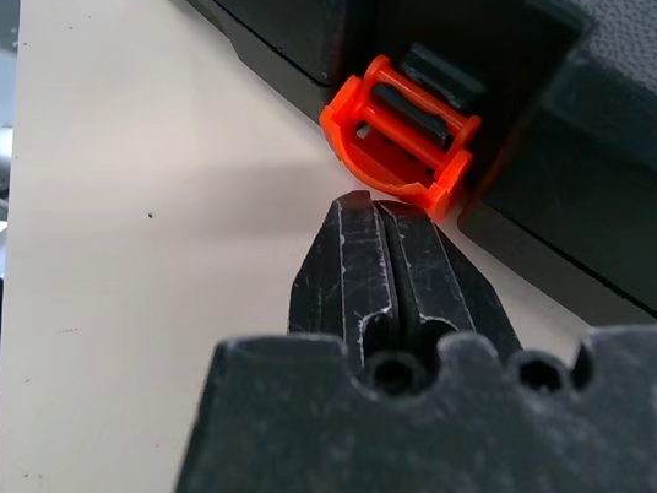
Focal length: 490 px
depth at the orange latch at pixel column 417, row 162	9.5 centimeters
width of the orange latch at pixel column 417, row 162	2.8 centimeters
